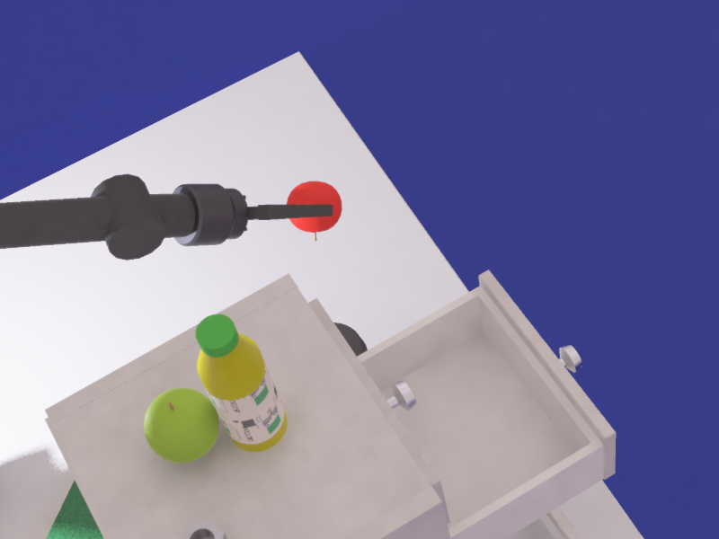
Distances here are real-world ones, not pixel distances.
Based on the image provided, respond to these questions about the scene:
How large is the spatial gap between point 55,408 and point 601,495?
2.464 feet

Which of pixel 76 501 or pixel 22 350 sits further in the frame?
pixel 22 350

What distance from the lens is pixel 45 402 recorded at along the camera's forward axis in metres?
1.874

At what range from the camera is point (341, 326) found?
1.702 metres

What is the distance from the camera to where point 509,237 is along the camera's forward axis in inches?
119.82

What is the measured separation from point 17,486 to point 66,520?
0.386 ft

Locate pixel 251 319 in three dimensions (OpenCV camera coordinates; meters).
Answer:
(-0.094, 0.044, 1.228)

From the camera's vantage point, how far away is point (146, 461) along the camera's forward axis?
1.168 meters

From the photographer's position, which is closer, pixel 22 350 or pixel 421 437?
pixel 421 437

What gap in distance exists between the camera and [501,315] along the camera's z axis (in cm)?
136.2

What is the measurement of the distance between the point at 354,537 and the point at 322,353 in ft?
0.559

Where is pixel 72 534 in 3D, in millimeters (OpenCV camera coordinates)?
(-351, 324, 1721)

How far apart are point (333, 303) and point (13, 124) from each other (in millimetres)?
1774

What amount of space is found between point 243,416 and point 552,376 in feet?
1.127

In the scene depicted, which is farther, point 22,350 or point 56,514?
point 22,350

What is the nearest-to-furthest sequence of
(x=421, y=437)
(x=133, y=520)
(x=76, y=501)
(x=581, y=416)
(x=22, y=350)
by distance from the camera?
1. (x=133, y=520)
2. (x=581, y=416)
3. (x=421, y=437)
4. (x=76, y=501)
5. (x=22, y=350)

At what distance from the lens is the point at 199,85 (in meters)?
3.406

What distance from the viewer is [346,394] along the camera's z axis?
117.5 centimetres

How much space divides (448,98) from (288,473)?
2.221 m

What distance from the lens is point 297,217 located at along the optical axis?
5.184 feet

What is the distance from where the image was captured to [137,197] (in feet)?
4.859

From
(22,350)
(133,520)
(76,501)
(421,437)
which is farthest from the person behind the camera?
(22,350)

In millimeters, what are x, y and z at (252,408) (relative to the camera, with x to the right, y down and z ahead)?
(-84, 108, 1098)
